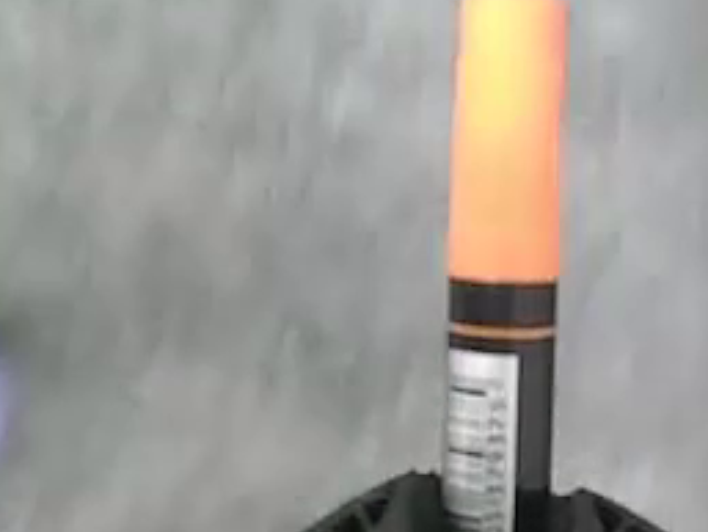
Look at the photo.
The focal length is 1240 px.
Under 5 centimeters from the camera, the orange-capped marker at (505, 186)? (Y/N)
N
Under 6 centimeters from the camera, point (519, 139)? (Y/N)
N
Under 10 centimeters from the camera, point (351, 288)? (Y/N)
N
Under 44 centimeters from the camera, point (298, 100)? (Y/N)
Y
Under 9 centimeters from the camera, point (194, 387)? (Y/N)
N
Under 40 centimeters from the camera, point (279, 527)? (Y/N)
Y
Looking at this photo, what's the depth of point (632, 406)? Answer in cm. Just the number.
20.1
